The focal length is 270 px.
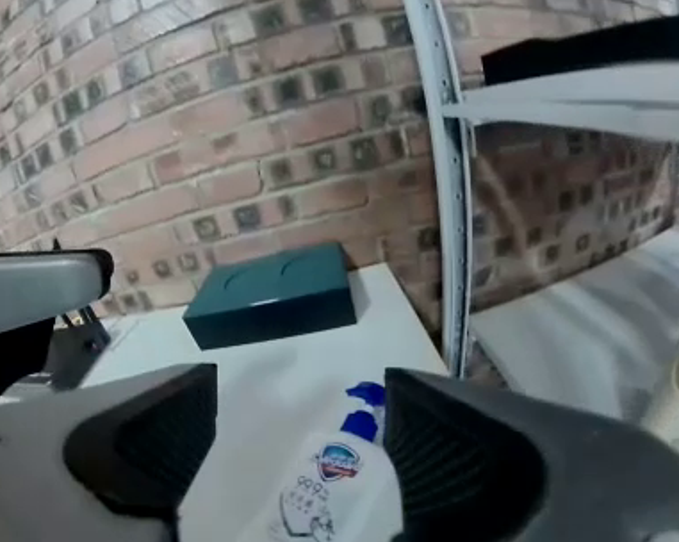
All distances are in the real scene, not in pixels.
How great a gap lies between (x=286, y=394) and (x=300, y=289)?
131 millimetres

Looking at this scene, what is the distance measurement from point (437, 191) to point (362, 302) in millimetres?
231

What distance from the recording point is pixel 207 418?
85 mm

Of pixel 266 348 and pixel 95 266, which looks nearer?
pixel 95 266

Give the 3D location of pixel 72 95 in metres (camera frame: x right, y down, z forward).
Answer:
(-0.469, -0.299, 0.274)

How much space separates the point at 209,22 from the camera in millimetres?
273

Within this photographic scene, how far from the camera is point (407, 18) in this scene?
310mm

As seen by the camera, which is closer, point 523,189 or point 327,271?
point 327,271

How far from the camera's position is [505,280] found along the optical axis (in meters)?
0.568

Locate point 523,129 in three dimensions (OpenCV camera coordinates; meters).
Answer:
(0.347, -0.246, 0.415)

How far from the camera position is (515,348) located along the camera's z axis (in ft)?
1.449

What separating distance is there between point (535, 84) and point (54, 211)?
0.810 meters

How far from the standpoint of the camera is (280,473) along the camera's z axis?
218 mm

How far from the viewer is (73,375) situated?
0.310 meters

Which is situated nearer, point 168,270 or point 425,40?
point 425,40

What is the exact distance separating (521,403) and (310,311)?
0.305 m

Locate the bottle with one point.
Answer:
[318, 503]

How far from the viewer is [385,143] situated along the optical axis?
0.402 m
